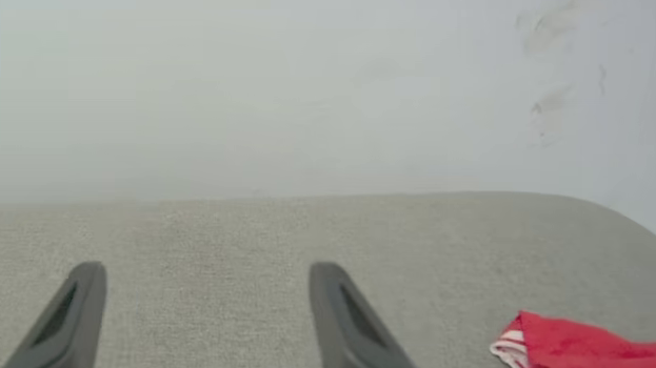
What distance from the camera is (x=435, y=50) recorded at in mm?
639

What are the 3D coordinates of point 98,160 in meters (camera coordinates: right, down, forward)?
(-0.295, -0.035, 0.631)

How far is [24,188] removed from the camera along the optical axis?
2.071 ft

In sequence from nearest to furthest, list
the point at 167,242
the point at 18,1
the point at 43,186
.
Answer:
1. the point at 167,242
2. the point at 18,1
3. the point at 43,186

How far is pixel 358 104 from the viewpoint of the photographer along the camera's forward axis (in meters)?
0.65

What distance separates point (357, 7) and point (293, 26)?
7.1 centimetres

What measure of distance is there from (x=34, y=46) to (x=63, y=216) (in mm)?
254

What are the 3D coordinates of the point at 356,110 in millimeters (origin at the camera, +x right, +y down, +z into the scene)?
(31, -87, 658)

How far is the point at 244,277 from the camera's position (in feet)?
1.16

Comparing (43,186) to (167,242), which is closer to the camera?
(167,242)

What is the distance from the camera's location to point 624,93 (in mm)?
692

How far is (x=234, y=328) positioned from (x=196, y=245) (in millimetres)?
107

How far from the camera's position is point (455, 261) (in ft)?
1.29

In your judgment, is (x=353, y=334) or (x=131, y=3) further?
(x=131, y=3)

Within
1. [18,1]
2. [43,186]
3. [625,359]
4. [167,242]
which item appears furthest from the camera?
[43,186]

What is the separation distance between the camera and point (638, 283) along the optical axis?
0.40 meters

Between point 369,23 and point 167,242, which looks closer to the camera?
point 167,242

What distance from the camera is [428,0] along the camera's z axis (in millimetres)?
614

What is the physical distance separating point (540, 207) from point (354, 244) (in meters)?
0.18

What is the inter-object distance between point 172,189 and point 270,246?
0.32m

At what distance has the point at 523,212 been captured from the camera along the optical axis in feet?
1.57

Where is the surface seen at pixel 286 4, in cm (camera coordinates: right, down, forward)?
(-4.7, -19.5, 59.1)

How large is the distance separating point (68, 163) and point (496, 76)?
53.0 cm
